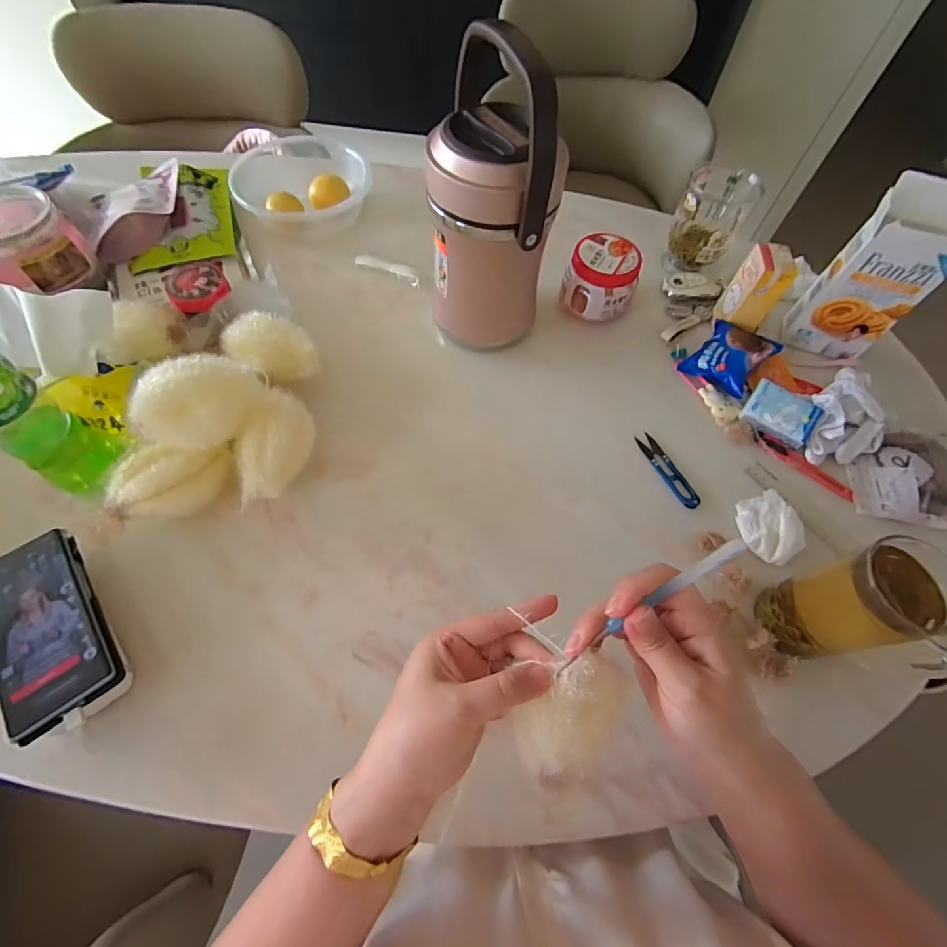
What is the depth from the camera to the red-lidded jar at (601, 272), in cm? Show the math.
Edge pixels: (615, 235), (585, 321)
True size across the line of sight ≈ 12.0 cm
Size in the image = √((615 − 585)² + (321 − 235)²) = 91 px
Focal length ≈ 460 px
Distance from the camera = focal length × true size ÷ size in the image = 460 × 12.0 ÷ 91 = 60.7 cm
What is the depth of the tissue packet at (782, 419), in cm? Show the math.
Edge pixels: (749, 397), (814, 429)
True size across the line of sight ≈ 8.4 cm
Size in the image = √((814 − 749)² + (429 − 397)²) = 72 px
Distance from the camera = focal length × true size ÷ size in the image = 460 × 8.4 ÷ 72 = 53.7 cm
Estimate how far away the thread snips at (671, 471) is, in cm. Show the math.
Edge pixels: (638, 437), (694, 509)
True size across the line of sight ≈ 10.1 cm
Size in the image = √((694 − 638)² + (509 − 437)²) = 91 px
Distance from the camera = focal length × true size ÷ size in the image = 460 × 10.1 ÷ 91 = 51.1 cm
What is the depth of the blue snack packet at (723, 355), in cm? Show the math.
Edge pixels: (678, 362), (749, 394)
True size across the line of sight ≈ 9.7 cm
Size in the image = √((749 − 678)² + (394 − 362)²) = 78 px
Distance from the camera = focal length × true size ÷ size in the image = 460 × 9.7 ÷ 78 = 57.2 cm
